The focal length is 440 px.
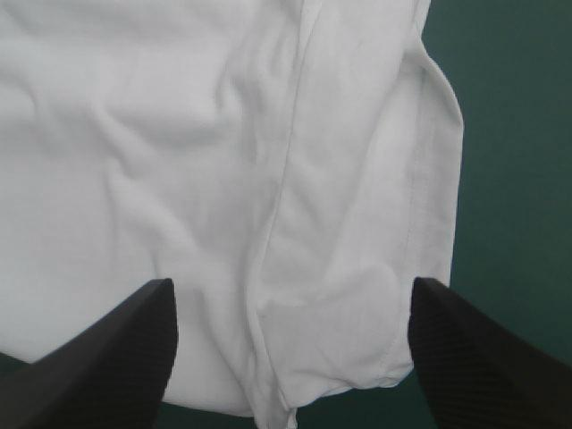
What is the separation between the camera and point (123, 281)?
24.9cm

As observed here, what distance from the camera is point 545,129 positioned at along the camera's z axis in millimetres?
210

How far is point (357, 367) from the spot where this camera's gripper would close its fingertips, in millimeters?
112

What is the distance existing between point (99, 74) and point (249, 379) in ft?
0.60

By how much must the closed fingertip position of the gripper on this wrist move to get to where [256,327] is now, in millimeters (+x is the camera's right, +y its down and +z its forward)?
(-17, 39, 114)

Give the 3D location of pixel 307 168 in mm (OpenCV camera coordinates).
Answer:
(11, -13, 223)

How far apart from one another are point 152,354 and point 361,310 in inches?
5.43

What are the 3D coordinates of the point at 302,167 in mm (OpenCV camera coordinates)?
(9, -13, 223)

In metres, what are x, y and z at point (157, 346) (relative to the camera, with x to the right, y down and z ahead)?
(-0.030, 0.037, 0.106)

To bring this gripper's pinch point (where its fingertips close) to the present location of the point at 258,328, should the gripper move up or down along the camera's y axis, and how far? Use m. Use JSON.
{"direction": "down", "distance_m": 0.040}

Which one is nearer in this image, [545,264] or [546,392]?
[546,392]

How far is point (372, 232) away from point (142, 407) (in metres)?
0.15

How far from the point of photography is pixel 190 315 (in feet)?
0.80

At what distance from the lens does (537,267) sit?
217 mm

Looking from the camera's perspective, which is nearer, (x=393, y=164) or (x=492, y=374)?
(x=492, y=374)

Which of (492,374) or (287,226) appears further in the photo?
(287,226)

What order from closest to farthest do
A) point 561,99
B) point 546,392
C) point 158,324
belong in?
point 546,392, point 158,324, point 561,99

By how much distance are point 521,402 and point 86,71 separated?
0.24m

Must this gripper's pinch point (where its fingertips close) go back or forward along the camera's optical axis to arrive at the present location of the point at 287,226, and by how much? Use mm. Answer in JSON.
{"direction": "forward", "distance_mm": 108}

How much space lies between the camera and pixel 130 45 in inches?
9.26

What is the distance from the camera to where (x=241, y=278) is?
239mm

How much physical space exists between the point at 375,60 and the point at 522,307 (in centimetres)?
14.0

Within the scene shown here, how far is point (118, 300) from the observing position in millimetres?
251

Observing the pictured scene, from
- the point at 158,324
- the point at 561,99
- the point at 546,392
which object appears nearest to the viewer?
the point at 546,392

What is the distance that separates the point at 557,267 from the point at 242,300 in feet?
0.52

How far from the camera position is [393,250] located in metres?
0.22

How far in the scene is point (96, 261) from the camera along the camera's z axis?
0.823ft
